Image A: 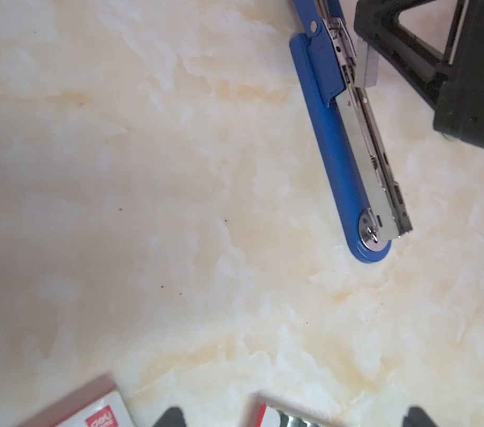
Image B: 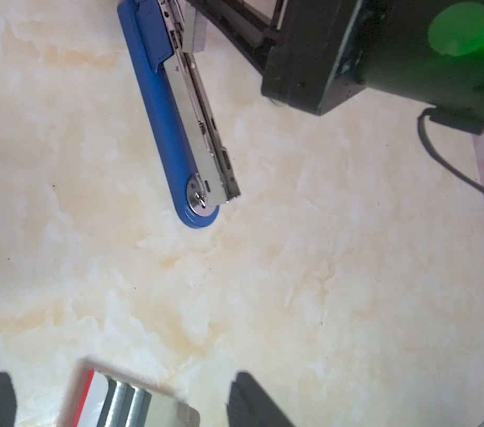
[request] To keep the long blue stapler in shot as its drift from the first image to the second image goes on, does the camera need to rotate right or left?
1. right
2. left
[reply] 2.
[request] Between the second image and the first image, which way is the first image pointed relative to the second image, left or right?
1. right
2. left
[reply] 2.
